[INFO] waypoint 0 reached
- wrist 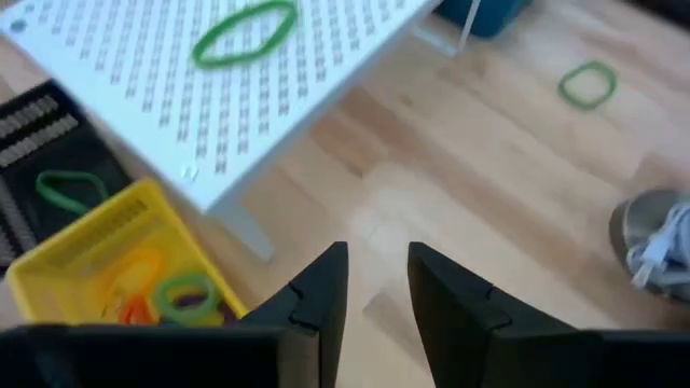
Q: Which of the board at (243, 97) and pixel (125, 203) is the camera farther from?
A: pixel (125, 203)
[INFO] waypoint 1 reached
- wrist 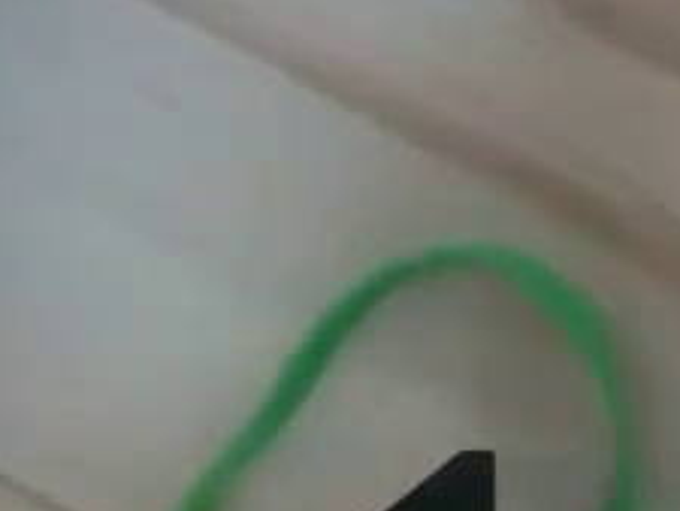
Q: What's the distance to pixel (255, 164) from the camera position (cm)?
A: 11.4
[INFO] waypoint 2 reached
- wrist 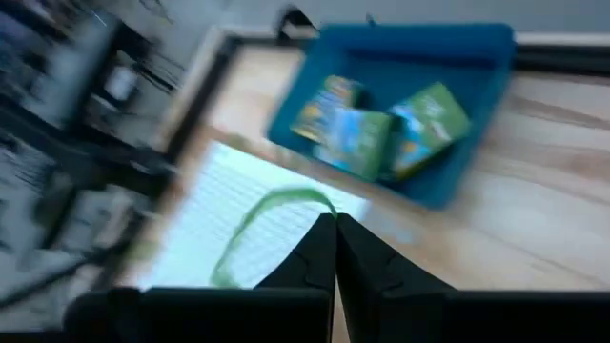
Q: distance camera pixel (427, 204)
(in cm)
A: 32.5
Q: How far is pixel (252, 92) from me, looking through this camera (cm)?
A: 60.7
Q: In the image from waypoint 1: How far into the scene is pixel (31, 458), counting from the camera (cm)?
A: 12.9
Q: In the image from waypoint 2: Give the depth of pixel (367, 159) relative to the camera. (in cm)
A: 33.2
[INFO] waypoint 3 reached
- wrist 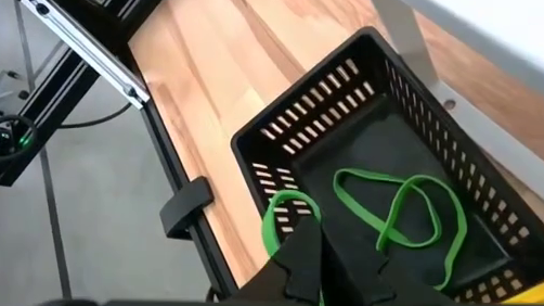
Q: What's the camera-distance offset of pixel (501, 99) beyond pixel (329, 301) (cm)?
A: 11.9
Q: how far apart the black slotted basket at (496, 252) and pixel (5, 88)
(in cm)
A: 347.7
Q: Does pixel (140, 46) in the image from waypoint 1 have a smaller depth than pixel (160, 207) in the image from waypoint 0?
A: Yes.
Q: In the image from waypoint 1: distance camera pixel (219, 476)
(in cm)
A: 12.2
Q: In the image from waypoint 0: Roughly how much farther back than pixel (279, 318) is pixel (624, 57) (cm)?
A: 33.3
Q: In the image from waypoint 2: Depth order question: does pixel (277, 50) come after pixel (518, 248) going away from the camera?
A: Yes.
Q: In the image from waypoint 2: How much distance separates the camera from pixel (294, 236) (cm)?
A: 25.5
